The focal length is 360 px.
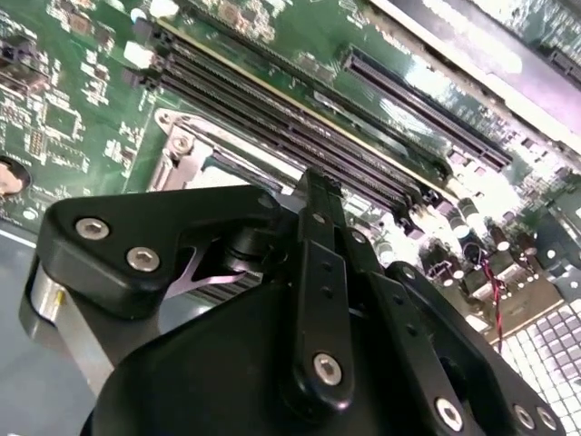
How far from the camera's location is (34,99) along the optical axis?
171mm

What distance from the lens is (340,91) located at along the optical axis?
158 millimetres

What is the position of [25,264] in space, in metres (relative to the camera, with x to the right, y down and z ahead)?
(-0.157, 0.029, 0.212)

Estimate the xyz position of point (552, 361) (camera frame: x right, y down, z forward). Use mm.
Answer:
(125, 69, 169)

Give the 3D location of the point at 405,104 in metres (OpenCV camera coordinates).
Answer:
(0.049, -0.047, 0.150)

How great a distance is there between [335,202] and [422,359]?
0.238 feet

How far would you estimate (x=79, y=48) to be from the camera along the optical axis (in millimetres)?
156

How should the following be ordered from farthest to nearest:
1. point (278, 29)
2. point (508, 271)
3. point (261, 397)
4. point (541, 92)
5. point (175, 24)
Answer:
1. point (508, 271)
2. point (278, 29)
3. point (175, 24)
4. point (541, 92)
5. point (261, 397)

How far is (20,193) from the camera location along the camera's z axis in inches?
8.10

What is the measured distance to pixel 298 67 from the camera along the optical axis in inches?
6.06

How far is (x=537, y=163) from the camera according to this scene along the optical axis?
0.565ft

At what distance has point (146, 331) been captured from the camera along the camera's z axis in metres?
0.071

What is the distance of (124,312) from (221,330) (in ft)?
0.063

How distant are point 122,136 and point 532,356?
0.234m

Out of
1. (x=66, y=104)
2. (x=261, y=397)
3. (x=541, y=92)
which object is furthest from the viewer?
(x=66, y=104)

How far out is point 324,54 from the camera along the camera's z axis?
15.0 cm

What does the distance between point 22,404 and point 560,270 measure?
1.196 feet

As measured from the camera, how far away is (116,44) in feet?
0.504

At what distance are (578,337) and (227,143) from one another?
0.187 meters

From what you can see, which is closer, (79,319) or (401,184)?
(79,319)

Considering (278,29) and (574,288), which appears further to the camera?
(574,288)

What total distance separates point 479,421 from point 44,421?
0.317 meters

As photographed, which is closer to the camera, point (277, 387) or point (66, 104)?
point (277, 387)
